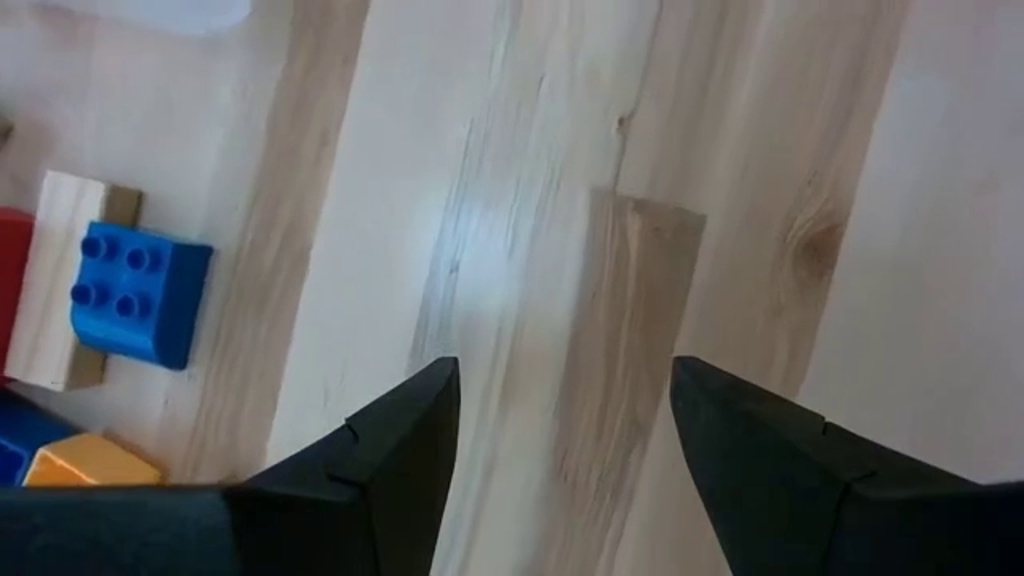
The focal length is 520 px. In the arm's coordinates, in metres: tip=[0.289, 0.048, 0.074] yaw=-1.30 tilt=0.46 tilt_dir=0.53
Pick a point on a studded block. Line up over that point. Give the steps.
Studded block: at (141, 296)
Spot straight below the gripper: (572, 366)
Offset right in the picture: about -0.142 m
Offset up in the picture: about 0.024 m
Picture right, in the arm's axes = (cos(yaw), sin(yaw)) = (cos(-1.30), sin(-1.30)) = (0.267, -0.964)
Picture up, in the arm's axes = (-sin(yaw), cos(yaw)) = (0.964, 0.267)
Move = offset right * picture right + offset up * picture up = -0.142 * (0.267, -0.964) + 0.024 * (0.964, 0.267) = (-0.015, 0.143) m
Target = tip + move = (0.289, 0.048) + (-0.015, 0.143) = (0.274, 0.191) m
Length of the move = sqrt((-0.015)^2 + 0.143^2) = 0.144 m
Lined up before moving (within 0.02 m)? 0.144 >= 0.02, so no
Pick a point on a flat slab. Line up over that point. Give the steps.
Flat slab: at (63, 279)
Spot straight below the gripper: (572, 366)
Offset right in the picture: about -0.175 m
Offset up in the picture: about 0.031 m
Picture right, in the arm's axes = (cos(yaw), sin(yaw)) = (cos(-1.30), sin(-1.30)) = (0.267, -0.964)
Picture up, in the arm's axes = (-sin(yaw), cos(yaw)) = (0.964, 0.267)
Move = offset right * picture right + offset up * picture up = -0.175 * (0.267, -0.964) + 0.031 * (0.964, 0.267) = (-0.017, 0.177) m
Target = tip + move = (0.289, 0.048) + (-0.017, 0.177) = (0.272, 0.225) m
Length of the move = sqrt((-0.017)^2 + 0.177^2) = 0.178 m
Lined up before moving (within 0.02 m)? 0.178 >= 0.02, so no
